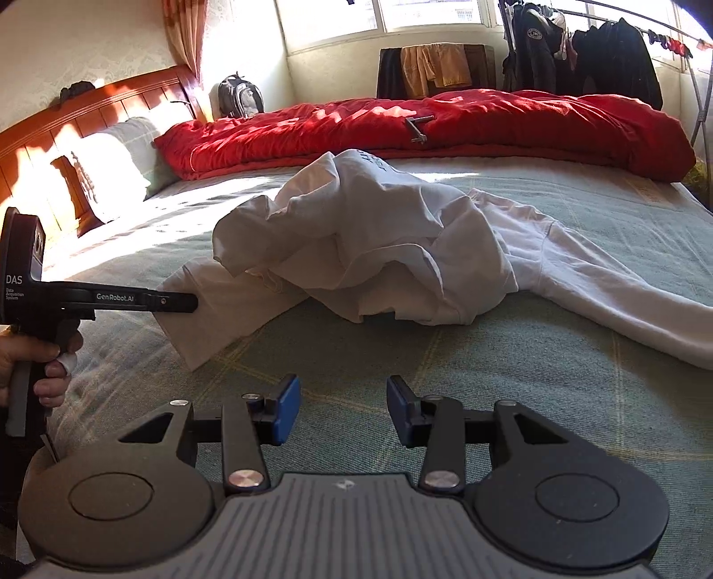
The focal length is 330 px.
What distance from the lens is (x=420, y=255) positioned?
0.801ft

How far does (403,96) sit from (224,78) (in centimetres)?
110.7

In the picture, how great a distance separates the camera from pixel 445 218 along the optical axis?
0.898ft

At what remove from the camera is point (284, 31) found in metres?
1.99

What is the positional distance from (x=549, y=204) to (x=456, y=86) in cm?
141.5

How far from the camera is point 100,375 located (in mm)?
298

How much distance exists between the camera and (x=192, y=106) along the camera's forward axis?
1.34 m

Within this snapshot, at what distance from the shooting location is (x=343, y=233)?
269mm

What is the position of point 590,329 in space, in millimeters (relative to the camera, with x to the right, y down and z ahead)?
(211, 19, 230)

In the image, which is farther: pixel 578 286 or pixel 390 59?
pixel 390 59

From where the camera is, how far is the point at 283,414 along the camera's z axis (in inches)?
3.88

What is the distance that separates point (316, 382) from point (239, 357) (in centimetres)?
8.2

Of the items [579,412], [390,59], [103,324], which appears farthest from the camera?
[390,59]

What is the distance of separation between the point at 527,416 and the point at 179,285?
28.6cm

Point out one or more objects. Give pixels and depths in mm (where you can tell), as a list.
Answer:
- white garment (370, 249): 262 mm
- wooden headboard (67, 129)
- green checked bed (557, 378): 206 mm

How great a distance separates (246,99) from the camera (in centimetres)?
164.4

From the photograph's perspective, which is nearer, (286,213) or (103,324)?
(286,213)

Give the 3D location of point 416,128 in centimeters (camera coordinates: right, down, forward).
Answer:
(17.8, -44.3, 73.1)
